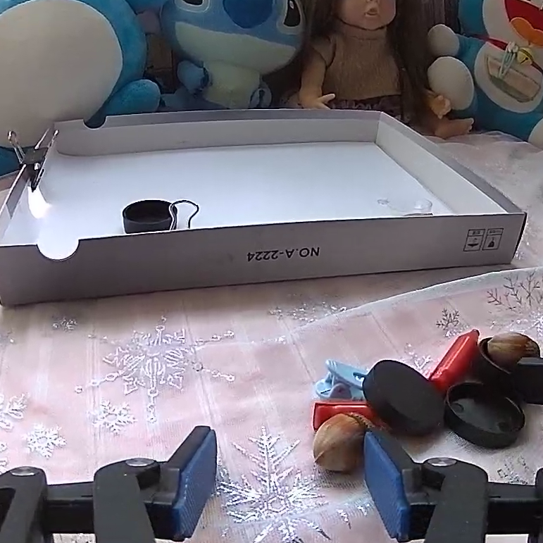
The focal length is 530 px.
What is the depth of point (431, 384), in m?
0.20
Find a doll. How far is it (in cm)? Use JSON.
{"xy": [367, 50], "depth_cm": 50.3}
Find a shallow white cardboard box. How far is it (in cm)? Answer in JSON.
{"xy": [297, 193], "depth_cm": 36.5}
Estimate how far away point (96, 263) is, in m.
0.23
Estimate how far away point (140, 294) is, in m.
0.25
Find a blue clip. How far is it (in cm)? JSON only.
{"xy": [340, 384], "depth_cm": 19.4}
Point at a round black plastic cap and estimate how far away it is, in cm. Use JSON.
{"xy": [407, 403], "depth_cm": 18.5}
